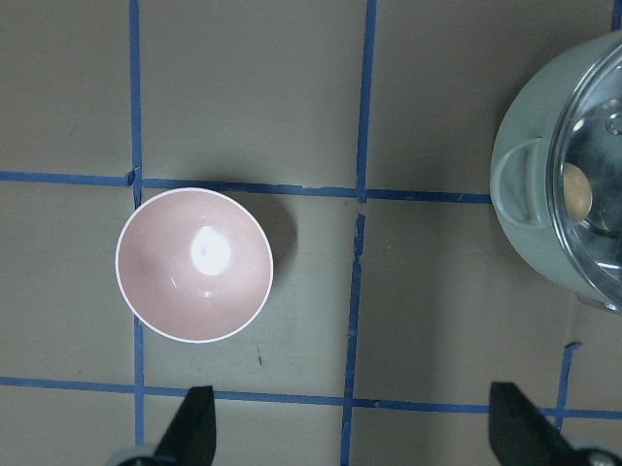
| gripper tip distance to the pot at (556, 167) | 27 centimeters. |
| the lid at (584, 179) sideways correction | Right by 23 centimeters. |
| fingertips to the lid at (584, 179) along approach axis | 25 centimeters. |
